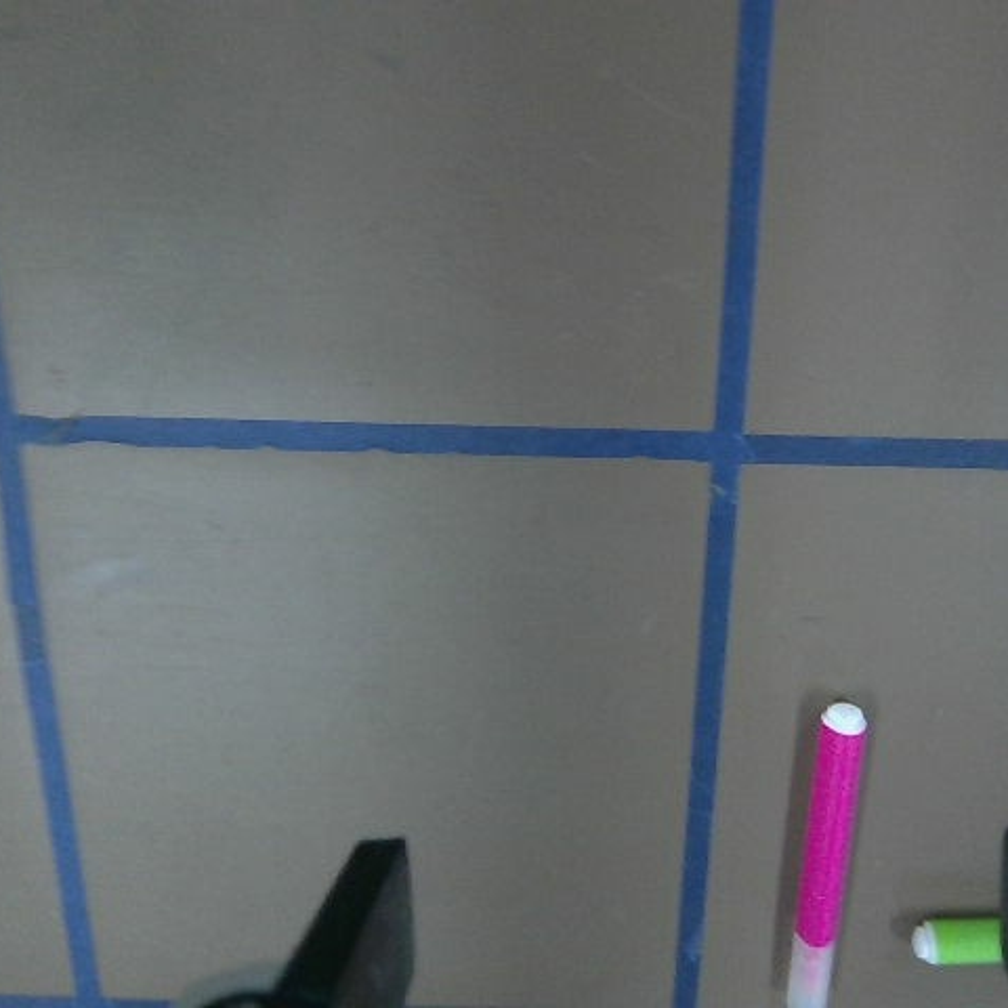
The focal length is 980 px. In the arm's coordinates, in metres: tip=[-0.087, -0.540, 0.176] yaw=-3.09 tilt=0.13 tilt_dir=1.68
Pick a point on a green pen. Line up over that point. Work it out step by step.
Green pen: pixel (943, 939)
Going straight down, the gripper lands at: (662, 560)
Offset right in the picture ≈ 0.101 m
Offset up in the picture ≈ -0.148 m
Picture right, in the arm's axes = (cos(yaw), sin(yaw)) = (cos(-3.09), sin(-3.09)) = (-0.999, -0.052)
Picture up, in the arm's axes = (-sin(yaw), cos(yaw)) = (0.052, -0.999)
Move = offset right × picture right + offset up × picture up = 0.101 × (-0.999, -0.052) + (-0.148) × (0.052, -0.999) = (-0.109, 0.143) m
Target = tip + move = (-0.087, -0.540) + (-0.109, 0.143) = (-0.196, -0.397) m
Length of the move = √((-0.109)² + 0.143²) = 0.180 m
Lined up before the move (within 0.02 m)? 0.180 ≥ 0.02, so no
